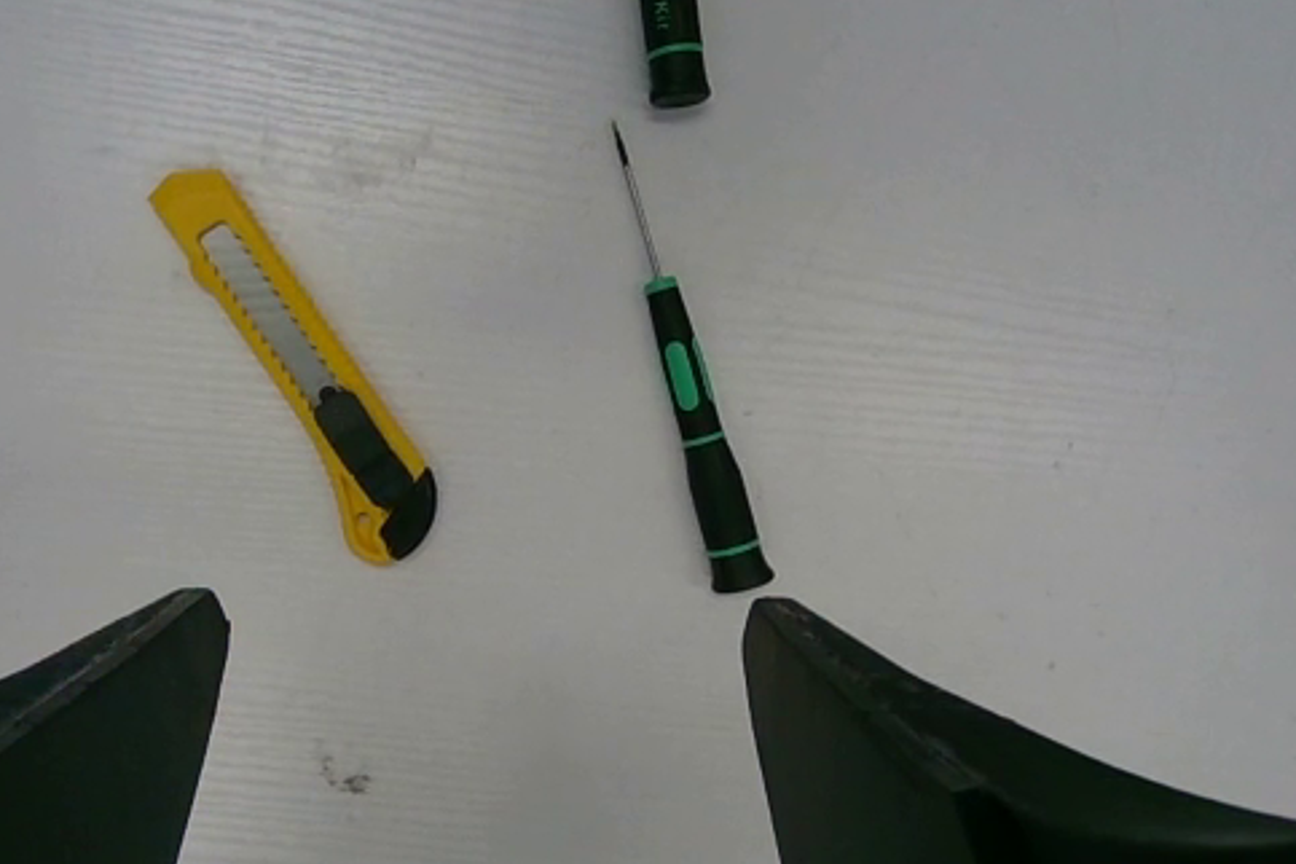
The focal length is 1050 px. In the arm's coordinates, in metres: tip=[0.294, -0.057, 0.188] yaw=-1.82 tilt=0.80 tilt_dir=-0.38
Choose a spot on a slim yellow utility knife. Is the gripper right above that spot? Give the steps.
Slim yellow utility knife: pixel (385, 487)
Going straight down, the gripper lands at: (431, 503)
Error right in the picture ≈ -0.014 m
Error up in the picture ≈ 0.006 m
Picture right, in the arm's axes = (cos(yaw), sin(yaw)) = (cos(-1.82), sin(-1.82)) = (-0.247, -0.969)
Picture up, in the arm's axes = (-sin(yaw), cos(yaw)) = (0.969, -0.247)
Move = error right * picture right + error up * picture up = -0.014 * (-0.247, -0.969) + 0.006 * (0.969, -0.247) = (0.009, 0.012) m
New position = tip + move = (0.294, -0.057) + (0.009, 0.012) = (0.303, -0.045) m
Length of the move = sqrt(0.009^2 + 0.012^2) = 0.015 m
Lined up (within 0.02 m)? 0.015 < 0.02, so yes
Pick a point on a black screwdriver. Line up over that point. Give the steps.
Black screwdriver: pixel (712, 473)
Going straight down, the gripper lands at: (431, 503)
Error right in the picture ≈ 0.083 m
Error up in the picture ≈ 0.010 m
Picture right, in the arm's axes = (cos(yaw), sin(yaw)) = (cos(-1.82), sin(-1.82)) = (-0.247, -0.969)
Picture up, in the arm's axes = (-sin(yaw), cos(yaw)) = (0.969, -0.247)
Move = error right * picture right + error up * picture up = 0.083 * (-0.247, -0.969) + 0.010 * (0.969, -0.247) = (-0.011, -0.083) m
New position = tip + move = (0.294, -0.057) + (-0.011, -0.083) = (0.283, -0.140) m
Length of the move = sqrt((-0.011)^2 + (-0.083)^2) = 0.084 m
Lined up already (within 0.02 m)? 0.084 >= 0.02, so no
